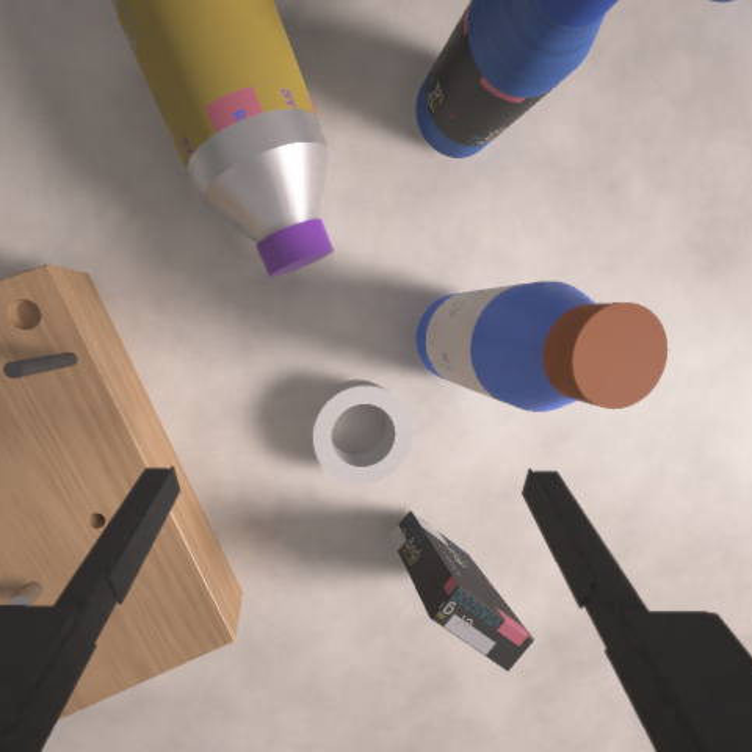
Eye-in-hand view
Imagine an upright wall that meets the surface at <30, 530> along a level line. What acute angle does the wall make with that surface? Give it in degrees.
90°
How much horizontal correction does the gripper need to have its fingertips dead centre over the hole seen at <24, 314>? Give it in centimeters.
12.6 centimeters
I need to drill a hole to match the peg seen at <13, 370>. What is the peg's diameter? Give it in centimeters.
0.5 centimeters
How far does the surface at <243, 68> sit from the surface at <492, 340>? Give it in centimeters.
12.3 centimeters
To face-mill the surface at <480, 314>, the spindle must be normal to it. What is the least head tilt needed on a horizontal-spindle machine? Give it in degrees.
0°
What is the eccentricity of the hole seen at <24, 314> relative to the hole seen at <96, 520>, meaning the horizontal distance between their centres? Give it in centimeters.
8.7 centimeters
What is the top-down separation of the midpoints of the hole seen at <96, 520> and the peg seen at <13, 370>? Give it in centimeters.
6.8 centimeters
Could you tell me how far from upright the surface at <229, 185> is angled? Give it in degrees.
42°
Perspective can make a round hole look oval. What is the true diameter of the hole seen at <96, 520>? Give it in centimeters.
0.7 centimeters
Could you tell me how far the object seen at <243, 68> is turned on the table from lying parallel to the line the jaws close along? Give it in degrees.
67°
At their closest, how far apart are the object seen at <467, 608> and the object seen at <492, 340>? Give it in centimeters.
7.6 centimeters
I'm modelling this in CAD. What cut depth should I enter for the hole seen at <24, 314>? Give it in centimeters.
0.5 centimeters
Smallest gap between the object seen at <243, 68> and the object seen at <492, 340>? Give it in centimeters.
5.7 centimeters
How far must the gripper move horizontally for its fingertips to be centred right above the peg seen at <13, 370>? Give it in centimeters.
10.7 centimeters
